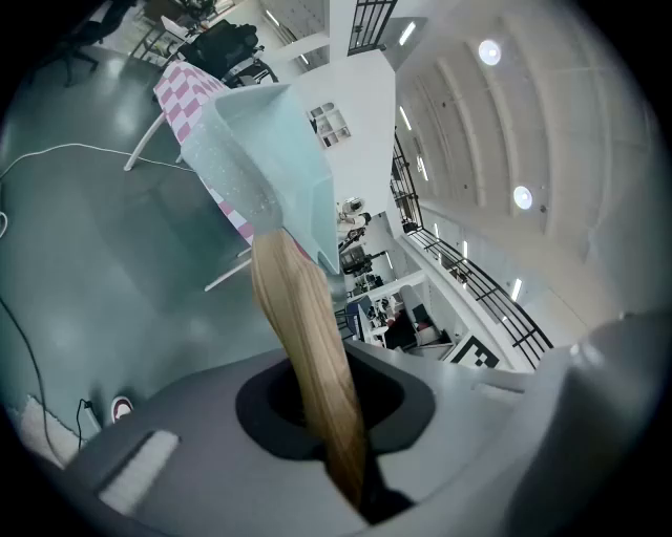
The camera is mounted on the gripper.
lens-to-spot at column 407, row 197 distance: 5.55 m
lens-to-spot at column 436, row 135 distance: 5.07 m
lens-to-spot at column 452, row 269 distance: 4.09 m
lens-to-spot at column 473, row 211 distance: 5.15 m
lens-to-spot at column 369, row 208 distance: 4.13 m
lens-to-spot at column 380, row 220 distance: 6.86 m
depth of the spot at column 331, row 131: 2.97 m
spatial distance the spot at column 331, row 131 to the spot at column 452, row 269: 4.92 m
